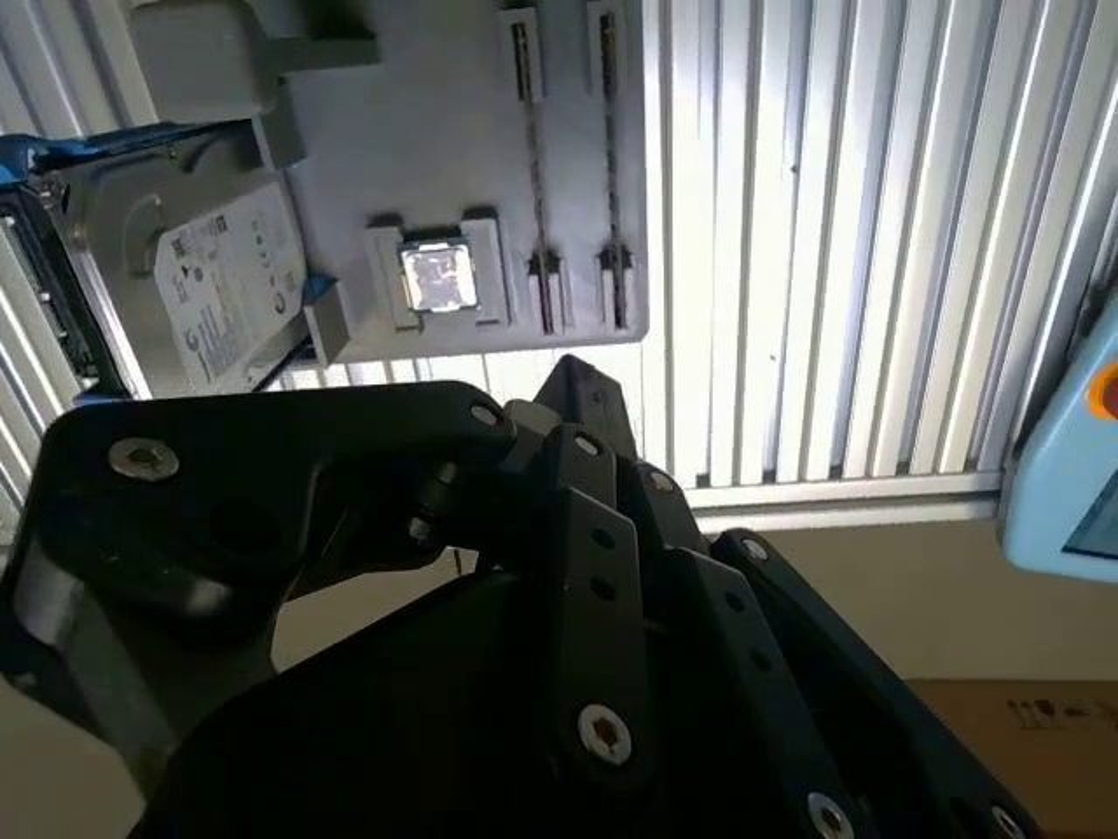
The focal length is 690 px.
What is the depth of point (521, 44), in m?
0.28
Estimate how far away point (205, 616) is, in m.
0.07
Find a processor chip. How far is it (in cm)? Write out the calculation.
Position in the image: (437, 266)
Edge pixels: (434, 242), (443, 311)
Span in pixels = sqrt((443 - 434)^2 + (311 - 242)^2) = 70 px
Actual span ≈ 3.4 cm
Depth = focal length * actual span / span in pixels = 690 * 3.4 / 70 = 33.5 cm
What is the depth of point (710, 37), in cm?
30.3
